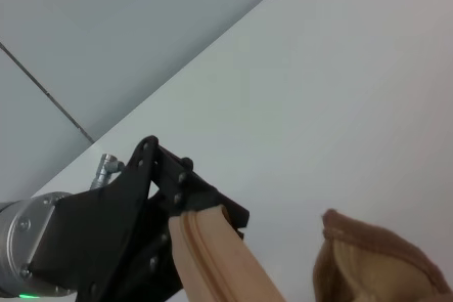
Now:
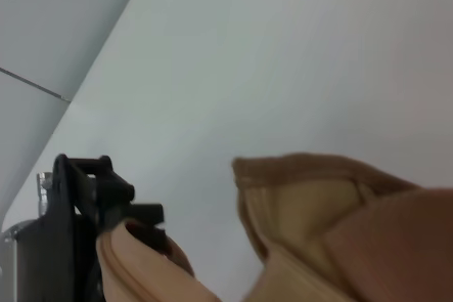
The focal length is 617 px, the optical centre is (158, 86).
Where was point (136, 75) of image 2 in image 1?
[167, 132]
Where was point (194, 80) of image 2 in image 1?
[227, 154]
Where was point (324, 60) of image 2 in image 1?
[368, 176]
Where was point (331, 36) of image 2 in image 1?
[382, 155]
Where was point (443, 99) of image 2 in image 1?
out of view
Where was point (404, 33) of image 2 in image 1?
out of view
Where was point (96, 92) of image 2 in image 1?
[121, 136]
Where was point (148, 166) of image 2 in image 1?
hidden
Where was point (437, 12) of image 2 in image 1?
out of view
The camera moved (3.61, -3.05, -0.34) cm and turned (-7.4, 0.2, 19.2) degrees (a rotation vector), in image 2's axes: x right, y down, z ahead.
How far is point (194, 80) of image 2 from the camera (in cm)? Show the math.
Match in image 1: (227, 154)
Lens distortion: small
Without the rotation = (227, 154) rotated by (7.4, -0.2, -19.2) degrees = (230, 50)
Parallax in x = 230 - 194 = 36 px
Pixels from centre = 230 - 158 = 72 px
Depth = (focal length * move right - pixels from centre * move ahead) / parallax = (617 * 3.61 - 72 * (-0.34)) / 36 = (2227.37 - (-24.48)) / 36 = 2251.85 / 36 = 62.6 cm
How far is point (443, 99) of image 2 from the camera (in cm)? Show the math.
Match in image 1: out of view, so can't triangulate
Depth ≈ 42.0 cm
